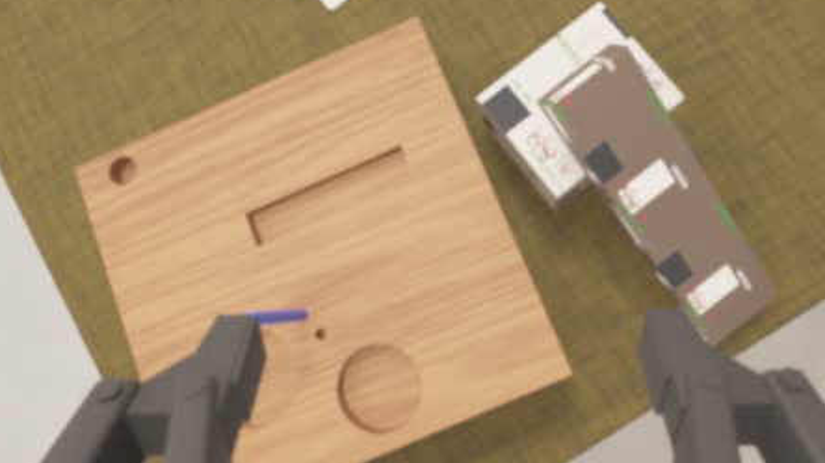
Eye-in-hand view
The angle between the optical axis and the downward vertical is 12 degrees.
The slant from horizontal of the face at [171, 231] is 0 degrees.
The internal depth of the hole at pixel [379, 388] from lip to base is 1.4 cm.
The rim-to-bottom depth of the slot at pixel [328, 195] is 1.1 cm.
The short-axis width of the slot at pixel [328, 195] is 2.1 cm.
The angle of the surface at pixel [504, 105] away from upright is 90 degrees.
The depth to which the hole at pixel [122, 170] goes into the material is 1.3 cm.
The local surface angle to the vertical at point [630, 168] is 60 degrees.
